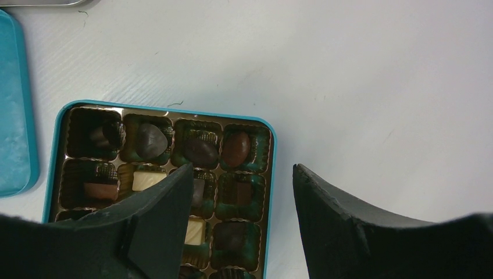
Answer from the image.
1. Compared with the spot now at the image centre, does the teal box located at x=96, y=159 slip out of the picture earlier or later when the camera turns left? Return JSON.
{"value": "later"}
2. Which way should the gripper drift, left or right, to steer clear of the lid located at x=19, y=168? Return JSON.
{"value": "right"}
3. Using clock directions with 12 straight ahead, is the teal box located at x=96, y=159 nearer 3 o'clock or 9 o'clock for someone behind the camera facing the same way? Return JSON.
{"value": "9 o'clock"}
